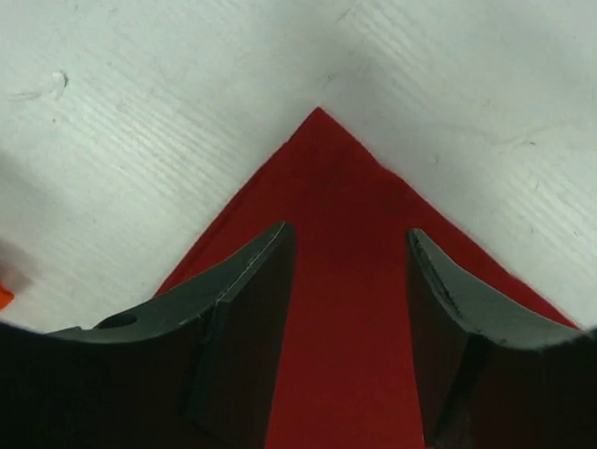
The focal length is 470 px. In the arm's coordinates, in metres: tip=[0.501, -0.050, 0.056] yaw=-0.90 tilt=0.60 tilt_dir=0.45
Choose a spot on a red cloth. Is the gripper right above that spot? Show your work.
Red cloth: pixel (346, 401)
Spot straight below the gripper: (338, 199)
Gap right in the picture ~ 0.002 m
Gap up in the picture ~ -0.101 m
Picture right, in the arm's axes = (cos(yaw), sin(yaw)) = (cos(-0.90), sin(-0.90)) = (0.622, -0.783)
Picture up, in the arm's axes = (-sin(yaw), cos(yaw)) = (0.783, 0.622)
Move = gap right * picture right + gap up * picture up = 0.002 * (0.622, -0.783) + (-0.101) * (0.783, 0.622) = (-0.078, -0.064) m
New position = tip + move = (0.501, -0.050) + (-0.078, -0.064) = (0.423, -0.114) m
Length of the move = sqrt((-0.078)**2 + (-0.064)**2) = 0.101 m
Lined up (within 0.02 m)? 0.101 >= 0.02, so no
